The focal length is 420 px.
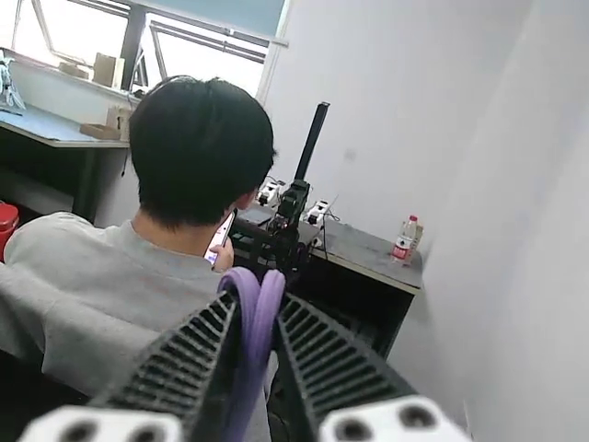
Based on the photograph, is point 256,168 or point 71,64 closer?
point 256,168

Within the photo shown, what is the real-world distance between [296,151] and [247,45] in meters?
0.660

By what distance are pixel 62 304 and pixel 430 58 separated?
2.034 meters

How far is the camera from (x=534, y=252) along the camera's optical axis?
1.349 metres

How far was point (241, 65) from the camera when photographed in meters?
2.410

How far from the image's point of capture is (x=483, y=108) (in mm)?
2047

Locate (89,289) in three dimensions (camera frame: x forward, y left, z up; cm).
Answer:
(55.0, 26.1, -9.5)

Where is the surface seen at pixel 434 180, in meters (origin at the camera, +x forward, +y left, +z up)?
(2.152, -0.752, 0.191)

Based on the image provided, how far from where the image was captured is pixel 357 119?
2.205 meters

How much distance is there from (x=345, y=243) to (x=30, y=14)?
250.1cm

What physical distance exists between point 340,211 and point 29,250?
6.074 feet

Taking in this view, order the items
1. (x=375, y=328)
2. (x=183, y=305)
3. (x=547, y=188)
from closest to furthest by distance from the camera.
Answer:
1. (x=183, y=305)
2. (x=547, y=188)
3. (x=375, y=328)

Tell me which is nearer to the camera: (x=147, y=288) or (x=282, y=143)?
(x=147, y=288)

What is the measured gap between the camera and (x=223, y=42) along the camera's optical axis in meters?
2.393

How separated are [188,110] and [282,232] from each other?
814 mm

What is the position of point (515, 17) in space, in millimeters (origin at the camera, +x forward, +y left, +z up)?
(1956, -1062, 936)

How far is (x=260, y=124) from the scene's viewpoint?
59.3 cm

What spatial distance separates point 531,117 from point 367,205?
0.865 m

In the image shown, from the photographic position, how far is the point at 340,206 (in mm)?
2306

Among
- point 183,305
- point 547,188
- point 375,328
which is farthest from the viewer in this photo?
point 375,328

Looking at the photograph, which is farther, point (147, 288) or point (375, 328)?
point (375, 328)

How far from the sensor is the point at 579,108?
4.630ft

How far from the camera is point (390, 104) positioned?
2.148m
